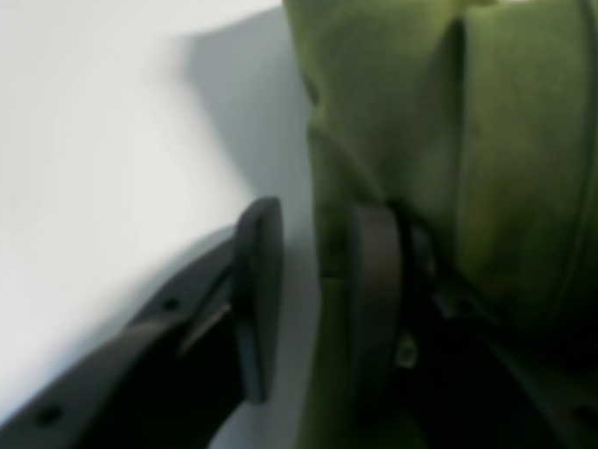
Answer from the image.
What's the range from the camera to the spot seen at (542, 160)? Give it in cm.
Somewhere near 8.9 cm.
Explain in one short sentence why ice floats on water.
Ice floats because it is less dense than liquid water.
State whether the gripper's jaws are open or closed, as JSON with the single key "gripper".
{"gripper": "open"}
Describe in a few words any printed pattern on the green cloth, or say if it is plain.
plain, no printed pattern
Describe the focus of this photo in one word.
Blurry
